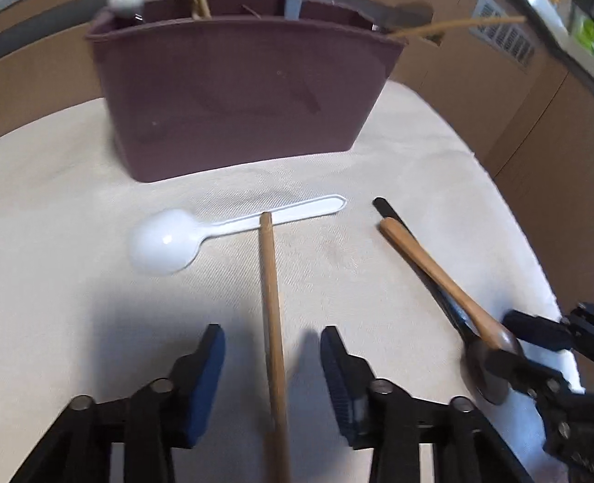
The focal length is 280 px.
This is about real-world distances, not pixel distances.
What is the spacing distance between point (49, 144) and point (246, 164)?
0.598ft

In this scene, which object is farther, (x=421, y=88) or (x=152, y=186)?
(x=421, y=88)

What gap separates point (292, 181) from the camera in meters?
0.19

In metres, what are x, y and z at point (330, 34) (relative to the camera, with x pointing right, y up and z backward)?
(0.021, 0.111, -0.122)

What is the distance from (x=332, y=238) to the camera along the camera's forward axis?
0.558ft

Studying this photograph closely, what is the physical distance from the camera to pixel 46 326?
0.10 m

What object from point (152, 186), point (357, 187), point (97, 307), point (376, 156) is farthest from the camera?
point (376, 156)

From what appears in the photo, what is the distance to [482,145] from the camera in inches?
23.48

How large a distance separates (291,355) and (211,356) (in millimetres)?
48

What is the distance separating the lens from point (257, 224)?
0.16m

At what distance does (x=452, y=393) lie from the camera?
0.431 feet

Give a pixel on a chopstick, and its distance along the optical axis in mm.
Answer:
(275, 360), 123 mm

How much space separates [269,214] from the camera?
16.1 centimetres

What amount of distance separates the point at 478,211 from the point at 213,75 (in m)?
0.23

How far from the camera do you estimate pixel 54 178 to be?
0.15m

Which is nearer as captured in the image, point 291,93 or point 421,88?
point 291,93

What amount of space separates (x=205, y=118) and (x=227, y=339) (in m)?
0.12

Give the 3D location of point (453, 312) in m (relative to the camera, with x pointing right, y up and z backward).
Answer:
(0.103, -0.044, -0.160)
